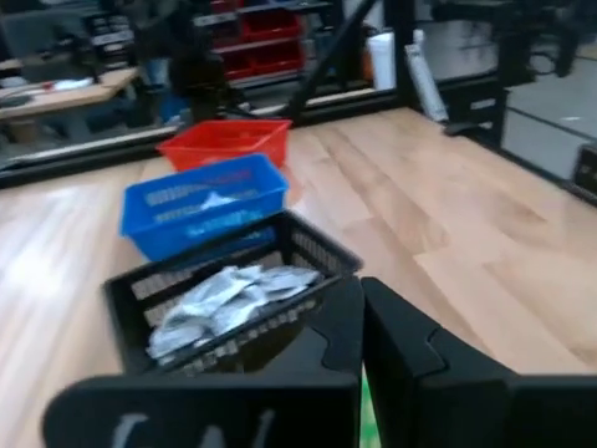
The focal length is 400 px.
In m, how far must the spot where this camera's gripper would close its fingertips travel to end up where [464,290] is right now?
0.230

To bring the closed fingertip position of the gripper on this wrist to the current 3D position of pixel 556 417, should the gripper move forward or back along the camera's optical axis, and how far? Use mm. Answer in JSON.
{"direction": "back", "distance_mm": 74}

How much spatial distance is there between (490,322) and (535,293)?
5.1 centimetres

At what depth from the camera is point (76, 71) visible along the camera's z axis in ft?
5.145

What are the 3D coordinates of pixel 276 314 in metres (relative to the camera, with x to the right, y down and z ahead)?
(-0.013, 0.055, 0.245)

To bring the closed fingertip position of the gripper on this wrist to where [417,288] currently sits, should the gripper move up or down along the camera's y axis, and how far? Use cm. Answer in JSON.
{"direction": "down", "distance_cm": 3.1}

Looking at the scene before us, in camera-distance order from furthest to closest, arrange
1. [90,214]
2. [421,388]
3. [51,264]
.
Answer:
[90,214], [51,264], [421,388]

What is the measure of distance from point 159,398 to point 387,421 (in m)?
0.056

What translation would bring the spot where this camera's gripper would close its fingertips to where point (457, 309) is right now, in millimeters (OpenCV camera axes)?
(100, 43, 182)

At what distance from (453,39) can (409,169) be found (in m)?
0.364

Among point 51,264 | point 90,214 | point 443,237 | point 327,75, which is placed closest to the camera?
point 443,237

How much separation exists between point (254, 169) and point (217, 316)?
23.2 cm

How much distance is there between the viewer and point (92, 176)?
635 millimetres

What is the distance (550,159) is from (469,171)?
9.8 centimetres

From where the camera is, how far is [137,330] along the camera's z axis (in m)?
0.292

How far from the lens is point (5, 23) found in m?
1.579

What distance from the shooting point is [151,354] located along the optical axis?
0.278m

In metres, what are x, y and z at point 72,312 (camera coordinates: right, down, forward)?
(-0.192, 0.076, 0.356)

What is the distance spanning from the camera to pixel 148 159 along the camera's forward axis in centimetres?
66.2

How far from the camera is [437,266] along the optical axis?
1.098 feet

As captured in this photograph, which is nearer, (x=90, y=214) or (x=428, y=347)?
(x=428, y=347)

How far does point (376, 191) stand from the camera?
1.535ft

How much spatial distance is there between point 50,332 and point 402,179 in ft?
1.259

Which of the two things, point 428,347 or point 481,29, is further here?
point 481,29

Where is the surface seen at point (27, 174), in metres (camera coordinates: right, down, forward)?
(-0.405, -0.074, 0.630)

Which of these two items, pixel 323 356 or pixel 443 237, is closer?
pixel 323 356

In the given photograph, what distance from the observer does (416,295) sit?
30.9cm
